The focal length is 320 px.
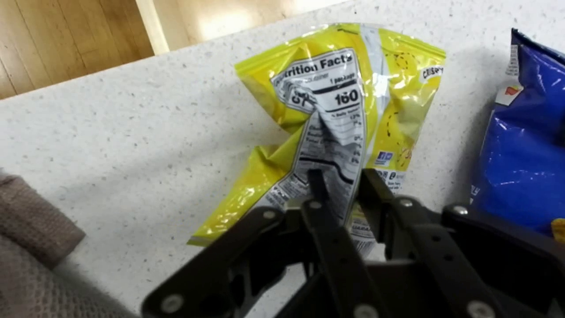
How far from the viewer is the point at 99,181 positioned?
0.694ft

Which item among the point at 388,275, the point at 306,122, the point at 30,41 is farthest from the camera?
the point at 30,41

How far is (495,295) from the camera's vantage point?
8.1cm

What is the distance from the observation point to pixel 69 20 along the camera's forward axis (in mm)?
975

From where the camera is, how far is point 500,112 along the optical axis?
20.5 cm

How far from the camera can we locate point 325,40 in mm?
148

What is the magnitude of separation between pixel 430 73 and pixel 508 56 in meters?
0.095

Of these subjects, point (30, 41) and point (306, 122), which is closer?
point (306, 122)

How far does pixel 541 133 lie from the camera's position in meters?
0.198

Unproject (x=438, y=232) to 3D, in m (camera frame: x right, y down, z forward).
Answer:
(0.048, 0.023, 0.100)

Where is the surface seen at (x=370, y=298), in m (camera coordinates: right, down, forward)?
(0.019, 0.032, 0.074)

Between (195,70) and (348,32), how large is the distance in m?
0.096

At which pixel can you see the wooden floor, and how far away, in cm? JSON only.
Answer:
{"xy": [65, 48], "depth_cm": 99.2}

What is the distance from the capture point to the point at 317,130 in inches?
6.02

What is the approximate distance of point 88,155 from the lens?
207mm

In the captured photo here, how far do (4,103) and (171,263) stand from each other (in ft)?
0.469

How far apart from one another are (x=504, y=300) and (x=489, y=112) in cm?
17.9

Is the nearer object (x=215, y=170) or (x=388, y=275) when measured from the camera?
(x=388, y=275)
